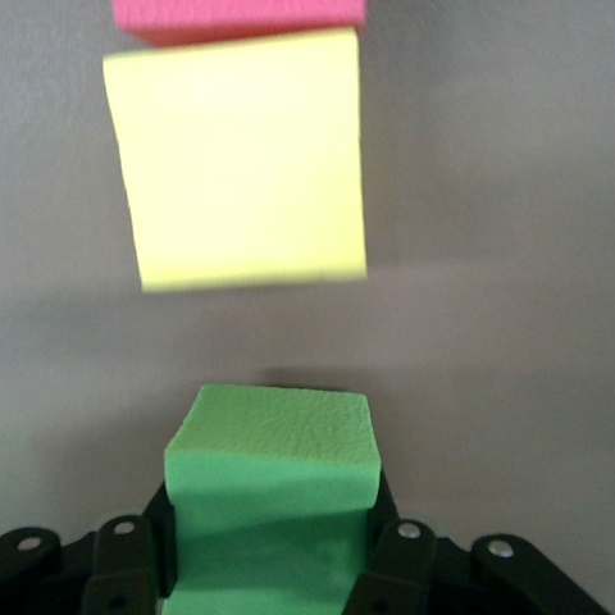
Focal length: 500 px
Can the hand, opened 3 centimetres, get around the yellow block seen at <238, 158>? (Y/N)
N
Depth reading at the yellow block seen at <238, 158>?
about 13.6 centimetres
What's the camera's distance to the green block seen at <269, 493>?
about 12.3 centimetres
